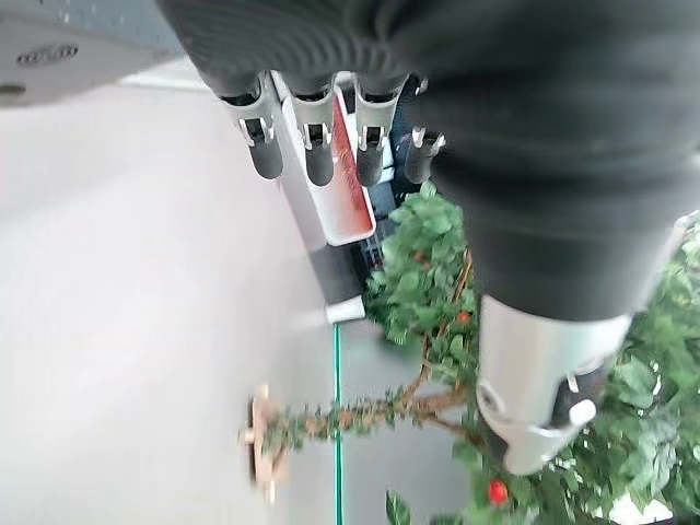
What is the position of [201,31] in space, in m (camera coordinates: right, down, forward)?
(-0.044, -0.071, 0.096)

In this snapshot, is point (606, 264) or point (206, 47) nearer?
point (206, 47)

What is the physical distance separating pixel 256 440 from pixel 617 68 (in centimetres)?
106.7

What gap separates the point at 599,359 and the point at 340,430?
2.983ft

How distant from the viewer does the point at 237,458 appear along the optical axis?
36.83 inches

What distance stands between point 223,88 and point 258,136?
6.3 cm

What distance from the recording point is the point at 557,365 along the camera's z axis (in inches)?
6.67

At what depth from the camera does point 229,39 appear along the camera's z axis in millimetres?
118

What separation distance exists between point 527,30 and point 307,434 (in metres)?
1.035

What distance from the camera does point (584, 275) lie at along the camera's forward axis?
0.146m

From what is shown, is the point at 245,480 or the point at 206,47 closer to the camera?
the point at 206,47

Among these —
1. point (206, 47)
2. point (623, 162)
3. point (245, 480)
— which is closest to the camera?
point (206, 47)

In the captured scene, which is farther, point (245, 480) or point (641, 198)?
point (245, 480)

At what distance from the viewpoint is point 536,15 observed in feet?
0.351

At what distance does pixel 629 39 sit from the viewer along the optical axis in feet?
0.337

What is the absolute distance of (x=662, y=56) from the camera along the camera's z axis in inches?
4.10

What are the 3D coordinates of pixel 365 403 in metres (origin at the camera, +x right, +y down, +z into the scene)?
(0.021, 0.352, 1.013)

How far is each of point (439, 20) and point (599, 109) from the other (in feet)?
0.203

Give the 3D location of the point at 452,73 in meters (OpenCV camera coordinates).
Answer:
(0.036, -0.081, 0.131)

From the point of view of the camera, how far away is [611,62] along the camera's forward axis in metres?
0.106

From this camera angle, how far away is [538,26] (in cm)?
10.8

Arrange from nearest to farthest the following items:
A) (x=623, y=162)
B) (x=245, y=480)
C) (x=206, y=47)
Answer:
(x=206, y=47), (x=623, y=162), (x=245, y=480)
